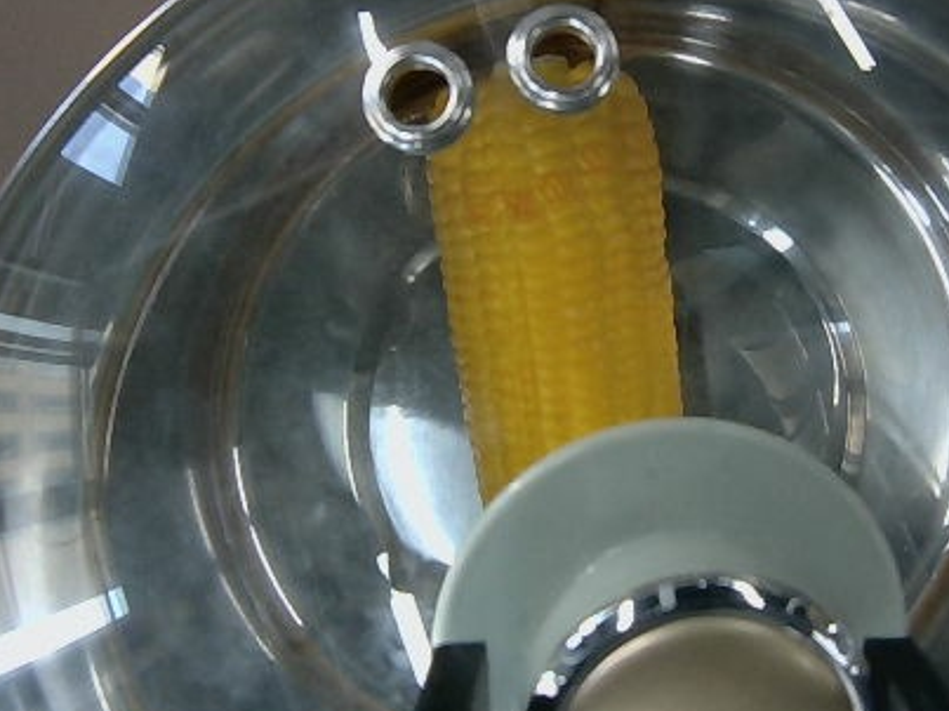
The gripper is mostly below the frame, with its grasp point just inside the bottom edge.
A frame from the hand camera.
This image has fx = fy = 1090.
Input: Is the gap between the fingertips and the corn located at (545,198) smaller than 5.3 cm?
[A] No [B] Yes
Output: [A] No
